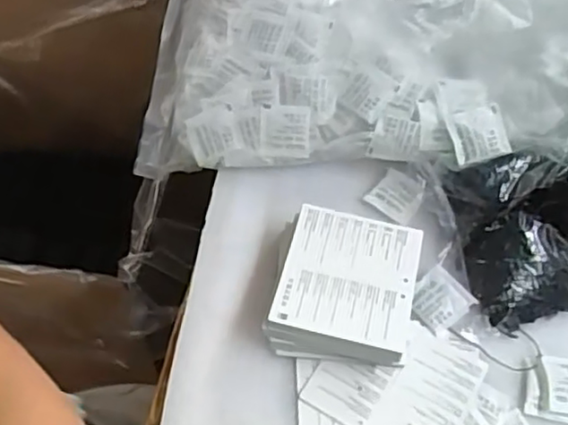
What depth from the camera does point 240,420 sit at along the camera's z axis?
424 mm

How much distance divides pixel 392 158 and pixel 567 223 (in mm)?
141

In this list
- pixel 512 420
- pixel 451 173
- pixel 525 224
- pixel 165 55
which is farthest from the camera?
pixel 165 55

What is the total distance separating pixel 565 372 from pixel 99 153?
3.015 feet

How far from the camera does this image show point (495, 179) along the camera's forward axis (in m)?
0.488

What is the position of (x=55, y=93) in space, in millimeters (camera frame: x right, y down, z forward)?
(-373, -195, 1075)

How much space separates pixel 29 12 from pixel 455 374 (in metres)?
0.801

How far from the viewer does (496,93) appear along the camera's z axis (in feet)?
1.721

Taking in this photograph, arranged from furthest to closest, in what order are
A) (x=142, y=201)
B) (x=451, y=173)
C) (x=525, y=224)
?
1. (x=142, y=201)
2. (x=451, y=173)
3. (x=525, y=224)

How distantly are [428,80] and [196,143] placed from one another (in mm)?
196

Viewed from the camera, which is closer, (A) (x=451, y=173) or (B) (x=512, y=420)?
(B) (x=512, y=420)

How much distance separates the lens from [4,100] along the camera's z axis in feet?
3.583

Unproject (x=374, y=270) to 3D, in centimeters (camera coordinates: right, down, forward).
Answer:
(6.4, 4.1, 45.6)

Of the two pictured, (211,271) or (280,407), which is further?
(211,271)

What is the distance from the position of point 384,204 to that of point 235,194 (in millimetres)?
122

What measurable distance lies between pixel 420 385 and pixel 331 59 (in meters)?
0.266

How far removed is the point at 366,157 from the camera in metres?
0.536

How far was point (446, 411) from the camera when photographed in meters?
0.427

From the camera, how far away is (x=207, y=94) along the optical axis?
0.546 meters

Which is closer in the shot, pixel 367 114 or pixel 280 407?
pixel 280 407

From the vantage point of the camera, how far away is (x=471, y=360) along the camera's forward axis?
451 mm

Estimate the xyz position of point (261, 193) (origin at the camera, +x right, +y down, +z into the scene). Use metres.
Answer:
(-0.019, -0.015, 0.529)

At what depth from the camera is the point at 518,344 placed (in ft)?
1.515
